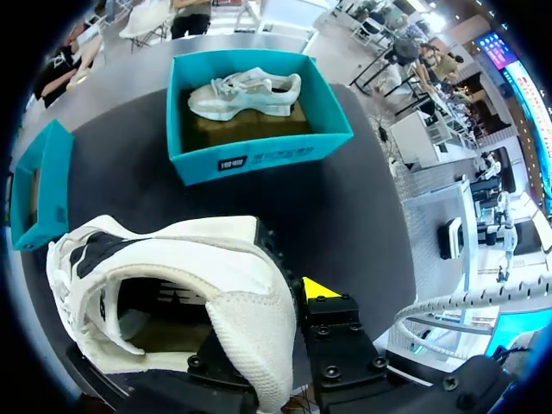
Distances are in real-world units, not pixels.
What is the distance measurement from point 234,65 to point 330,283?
0.635m

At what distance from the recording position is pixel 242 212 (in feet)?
1.286

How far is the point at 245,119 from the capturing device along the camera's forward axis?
42.1cm

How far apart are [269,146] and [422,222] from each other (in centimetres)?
244.6

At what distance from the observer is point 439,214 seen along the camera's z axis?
2202 mm

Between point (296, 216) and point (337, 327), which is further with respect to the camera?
point (296, 216)

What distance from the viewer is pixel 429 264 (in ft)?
6.258

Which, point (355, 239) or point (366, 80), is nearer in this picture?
point (355, 239)

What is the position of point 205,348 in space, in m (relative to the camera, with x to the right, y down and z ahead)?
(-0.035, 0.057, 0.054)

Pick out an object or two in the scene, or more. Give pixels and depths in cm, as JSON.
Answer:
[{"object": "shoe", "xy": [172, 275], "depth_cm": 6.1}]

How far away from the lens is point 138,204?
0.999 ft

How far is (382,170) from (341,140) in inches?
12.26

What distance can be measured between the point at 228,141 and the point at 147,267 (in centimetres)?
39.8

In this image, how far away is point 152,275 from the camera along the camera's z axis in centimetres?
6.1

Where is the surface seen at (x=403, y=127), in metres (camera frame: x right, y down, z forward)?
(1.442, -1.067, 1.761)

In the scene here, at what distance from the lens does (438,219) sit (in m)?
2.167

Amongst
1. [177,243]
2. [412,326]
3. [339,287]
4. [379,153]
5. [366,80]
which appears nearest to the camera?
[177,243]

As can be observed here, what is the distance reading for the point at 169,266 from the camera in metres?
0.061
